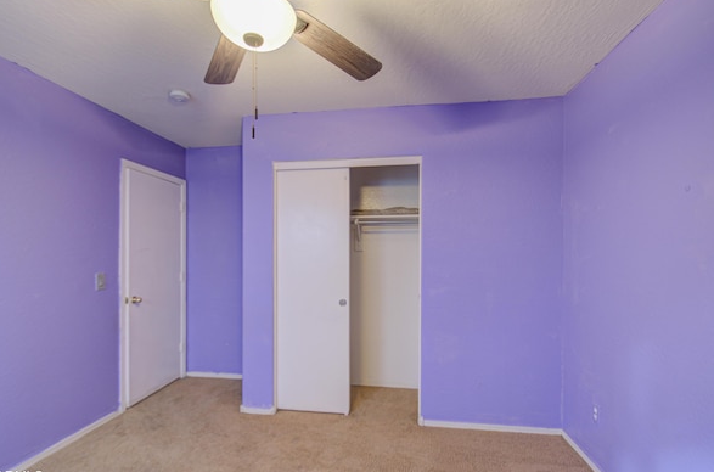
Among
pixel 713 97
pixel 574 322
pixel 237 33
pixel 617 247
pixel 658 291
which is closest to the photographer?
pixel 237 33

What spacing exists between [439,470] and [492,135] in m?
2.30

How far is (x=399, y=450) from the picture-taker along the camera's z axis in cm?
208

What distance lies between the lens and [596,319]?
196 centimetres

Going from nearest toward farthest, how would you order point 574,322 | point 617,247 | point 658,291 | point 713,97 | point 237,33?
point 237,33
point 713,97
point 658,291
point 617,247
point 574,322

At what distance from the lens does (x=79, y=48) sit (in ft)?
5.64

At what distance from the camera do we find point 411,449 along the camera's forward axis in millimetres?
2100

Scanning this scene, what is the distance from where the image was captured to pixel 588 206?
6.81 feet

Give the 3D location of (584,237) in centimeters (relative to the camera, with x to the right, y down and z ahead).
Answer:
(148, 1, 211)

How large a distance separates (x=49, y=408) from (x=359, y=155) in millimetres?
2751

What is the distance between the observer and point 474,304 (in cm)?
239

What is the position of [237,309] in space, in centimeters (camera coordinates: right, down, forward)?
(-128, 79, 329)

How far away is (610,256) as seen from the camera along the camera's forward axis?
6.09 feet

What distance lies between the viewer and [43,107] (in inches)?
78.6

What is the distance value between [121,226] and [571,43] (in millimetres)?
3373

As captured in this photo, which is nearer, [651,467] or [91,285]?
[651,467]

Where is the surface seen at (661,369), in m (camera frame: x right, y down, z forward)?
(1.39, 0.61, 1.48)

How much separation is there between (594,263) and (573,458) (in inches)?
49.6

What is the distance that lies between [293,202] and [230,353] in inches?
73.1

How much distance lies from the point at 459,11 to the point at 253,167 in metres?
1.79

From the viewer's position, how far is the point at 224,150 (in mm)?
3367

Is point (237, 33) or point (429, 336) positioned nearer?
point (237, 33)

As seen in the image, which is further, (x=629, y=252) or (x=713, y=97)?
(x=629, y=252)
